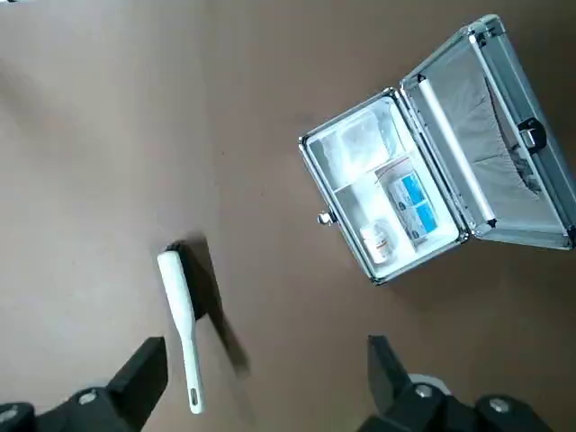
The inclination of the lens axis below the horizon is 84 degrees.
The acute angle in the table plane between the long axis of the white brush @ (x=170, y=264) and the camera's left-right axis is 76 degrees.
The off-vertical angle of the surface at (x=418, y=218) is 89 degrees.
